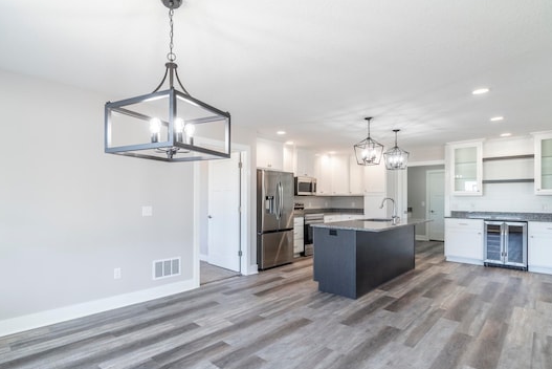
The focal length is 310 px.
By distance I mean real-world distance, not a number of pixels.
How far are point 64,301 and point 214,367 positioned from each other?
6.40 feet

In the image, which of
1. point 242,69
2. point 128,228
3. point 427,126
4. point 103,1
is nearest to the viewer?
point 103,1

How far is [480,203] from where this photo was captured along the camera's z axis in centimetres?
662

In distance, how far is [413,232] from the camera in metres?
5.63

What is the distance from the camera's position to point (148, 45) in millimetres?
2462

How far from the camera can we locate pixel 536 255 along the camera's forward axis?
5545 millimetres

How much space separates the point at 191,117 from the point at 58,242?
2.23m

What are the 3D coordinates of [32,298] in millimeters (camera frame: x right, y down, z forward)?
(-2422, 1132, 2892)

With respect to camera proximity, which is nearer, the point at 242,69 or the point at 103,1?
the point at 103,1

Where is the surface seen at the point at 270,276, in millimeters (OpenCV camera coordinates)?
(-100, 1531, 5103)

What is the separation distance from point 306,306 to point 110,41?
3.29 meters

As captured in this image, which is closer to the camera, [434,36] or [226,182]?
[434,36]

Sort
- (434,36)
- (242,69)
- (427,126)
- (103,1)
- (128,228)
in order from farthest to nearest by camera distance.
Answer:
(427,126), (128,228), (242,69), (434,36), (103,1)

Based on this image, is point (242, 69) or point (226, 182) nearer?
point (242, 69)

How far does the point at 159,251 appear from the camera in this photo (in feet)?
12.9

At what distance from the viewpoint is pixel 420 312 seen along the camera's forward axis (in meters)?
3.53

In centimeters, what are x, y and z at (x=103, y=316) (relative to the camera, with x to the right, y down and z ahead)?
(-190, 145, 323)

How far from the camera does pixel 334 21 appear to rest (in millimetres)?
2192

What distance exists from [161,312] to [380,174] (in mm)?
5924

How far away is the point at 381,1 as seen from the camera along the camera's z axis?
6.54 ft

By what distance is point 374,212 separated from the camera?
782 cm

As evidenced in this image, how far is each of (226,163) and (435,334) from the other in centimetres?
398

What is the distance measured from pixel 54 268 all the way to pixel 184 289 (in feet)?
5.34
